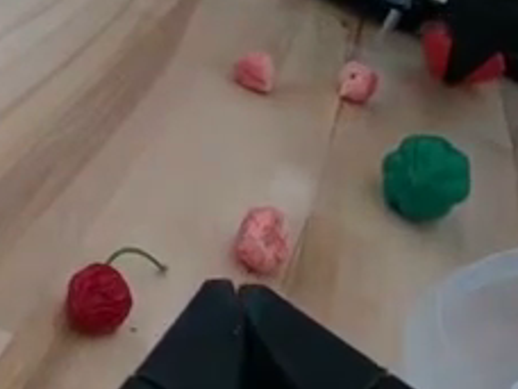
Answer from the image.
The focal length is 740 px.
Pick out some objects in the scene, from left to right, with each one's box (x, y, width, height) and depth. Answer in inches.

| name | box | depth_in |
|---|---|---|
| red cherry | [66, 248, 100, 86] | 11.0 |
| pink crumpled object | [234, 207, 57, 68] | 13.4 |
| pink crumpled object | [234, 52, 41, 41] | 19.3 |
| pink crumpled object | [339, 61, 40, 44] | 20.8 |
| green crumpled ball | [382, 136, 88, 87] | 16.4 |

